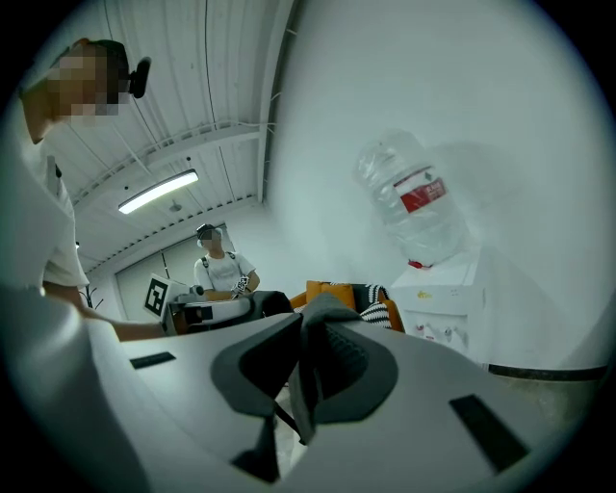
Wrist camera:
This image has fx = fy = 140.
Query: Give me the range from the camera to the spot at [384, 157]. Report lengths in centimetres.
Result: ~39.5 centimetres
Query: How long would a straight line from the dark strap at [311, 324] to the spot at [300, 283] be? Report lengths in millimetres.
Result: ~2671 millimetres
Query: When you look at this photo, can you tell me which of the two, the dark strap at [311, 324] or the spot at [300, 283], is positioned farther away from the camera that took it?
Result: The spot at [300, 283]
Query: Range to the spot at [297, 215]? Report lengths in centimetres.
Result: ~187.1 centimetres
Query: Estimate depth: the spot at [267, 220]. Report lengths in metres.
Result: ~3.127 metres
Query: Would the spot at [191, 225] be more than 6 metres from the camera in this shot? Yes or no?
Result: No
